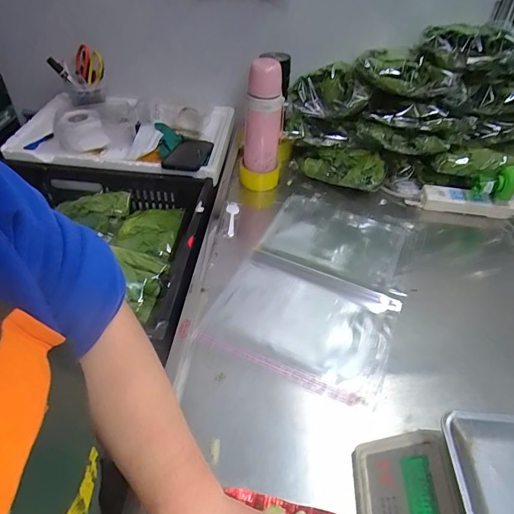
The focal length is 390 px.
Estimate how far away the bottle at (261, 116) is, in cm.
76.1
